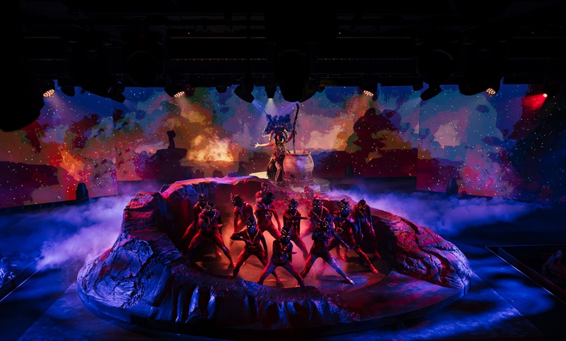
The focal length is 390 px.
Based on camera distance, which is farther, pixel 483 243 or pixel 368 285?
pixel 483 243

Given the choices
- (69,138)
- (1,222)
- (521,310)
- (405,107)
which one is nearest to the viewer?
(521,310)

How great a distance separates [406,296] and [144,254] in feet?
11.0

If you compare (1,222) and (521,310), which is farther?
(1,222)

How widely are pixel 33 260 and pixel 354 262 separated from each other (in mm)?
5540

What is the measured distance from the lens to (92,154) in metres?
11.5

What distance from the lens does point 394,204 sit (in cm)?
1041

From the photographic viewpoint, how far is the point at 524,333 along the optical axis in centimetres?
442

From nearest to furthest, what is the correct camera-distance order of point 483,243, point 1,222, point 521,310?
point 521,310 < point 483,243 < point 1,222

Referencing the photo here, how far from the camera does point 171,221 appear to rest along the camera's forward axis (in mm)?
7266

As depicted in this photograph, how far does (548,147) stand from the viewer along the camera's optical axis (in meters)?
9.58

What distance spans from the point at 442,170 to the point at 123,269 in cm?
976

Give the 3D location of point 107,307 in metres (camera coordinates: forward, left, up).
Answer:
(4.82, 2.17, -1.69)

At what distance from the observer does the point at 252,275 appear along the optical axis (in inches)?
238

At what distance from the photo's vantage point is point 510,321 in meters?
4.66

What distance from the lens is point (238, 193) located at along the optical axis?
28.0ft

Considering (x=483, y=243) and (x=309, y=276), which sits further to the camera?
(x=483, y=243)

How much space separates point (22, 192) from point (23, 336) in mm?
7252

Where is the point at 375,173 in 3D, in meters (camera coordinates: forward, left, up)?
(13.61, -3.22, -0.10)

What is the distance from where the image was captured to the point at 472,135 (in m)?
11.1

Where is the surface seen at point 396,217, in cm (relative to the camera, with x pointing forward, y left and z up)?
(670, -194, -80)

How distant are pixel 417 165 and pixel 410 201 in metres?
2.10

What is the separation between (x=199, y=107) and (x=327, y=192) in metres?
5.34
